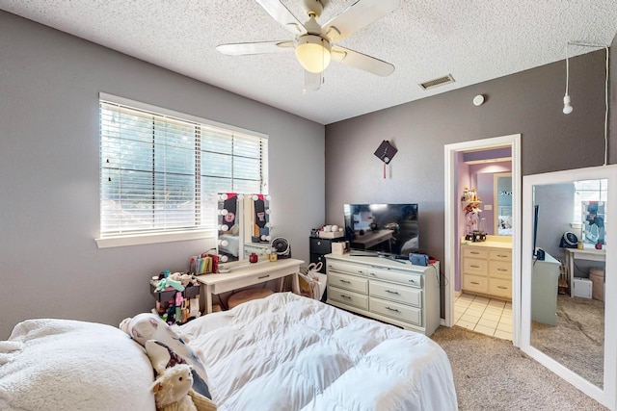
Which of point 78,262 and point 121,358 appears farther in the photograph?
point 78,262

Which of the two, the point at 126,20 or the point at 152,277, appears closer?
the point at 126,20

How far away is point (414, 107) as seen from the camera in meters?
3.20

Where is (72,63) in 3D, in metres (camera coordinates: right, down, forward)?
(-1.80, -1.09, 1.95)

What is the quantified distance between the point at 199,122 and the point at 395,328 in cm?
259

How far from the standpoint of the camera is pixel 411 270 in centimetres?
271

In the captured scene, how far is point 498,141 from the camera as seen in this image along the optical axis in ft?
8.63

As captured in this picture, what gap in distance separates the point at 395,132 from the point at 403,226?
4.13 ft

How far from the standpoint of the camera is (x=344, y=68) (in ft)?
7.95

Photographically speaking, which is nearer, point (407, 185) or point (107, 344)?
point (107, 344)

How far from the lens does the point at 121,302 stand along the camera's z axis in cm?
216

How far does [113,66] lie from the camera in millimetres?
2135

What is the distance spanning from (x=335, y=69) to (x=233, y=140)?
1394 mm

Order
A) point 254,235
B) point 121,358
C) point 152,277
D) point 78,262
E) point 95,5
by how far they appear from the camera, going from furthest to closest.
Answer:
point 254,235 → point 152,277 → point 78,262 → point 95,5 → point 121,358

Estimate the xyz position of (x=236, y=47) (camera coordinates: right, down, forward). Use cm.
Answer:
(-46, -101, 163)

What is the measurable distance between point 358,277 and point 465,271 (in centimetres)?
198

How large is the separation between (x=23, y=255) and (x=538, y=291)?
413 cm

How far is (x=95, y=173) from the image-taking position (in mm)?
2053

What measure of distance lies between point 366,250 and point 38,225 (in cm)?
315

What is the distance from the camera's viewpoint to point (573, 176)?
6.73ft

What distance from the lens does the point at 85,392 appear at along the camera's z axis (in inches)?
25.5

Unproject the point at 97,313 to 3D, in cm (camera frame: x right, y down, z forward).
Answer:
(-169, 87, 205)

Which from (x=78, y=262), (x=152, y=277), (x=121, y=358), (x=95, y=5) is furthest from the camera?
(x=152, y=277)
